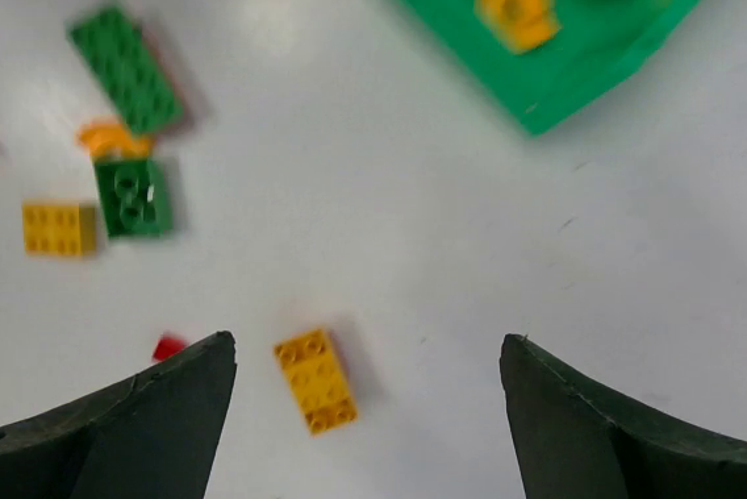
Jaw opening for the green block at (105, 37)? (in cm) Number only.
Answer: 3.2
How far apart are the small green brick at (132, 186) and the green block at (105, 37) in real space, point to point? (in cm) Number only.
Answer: 7.9
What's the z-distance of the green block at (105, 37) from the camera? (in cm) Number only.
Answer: 27.4
